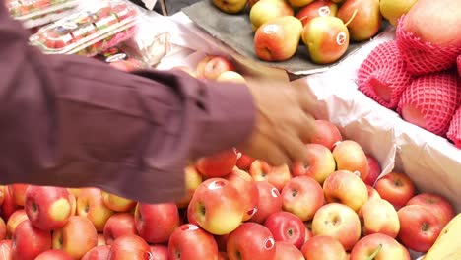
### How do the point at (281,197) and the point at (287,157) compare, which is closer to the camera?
point at (287,157)

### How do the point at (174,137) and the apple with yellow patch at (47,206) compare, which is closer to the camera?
point at (174,137)

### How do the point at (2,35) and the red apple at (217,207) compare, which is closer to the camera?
point at (2,35)

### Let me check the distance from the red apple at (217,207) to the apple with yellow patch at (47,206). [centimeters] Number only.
24.2

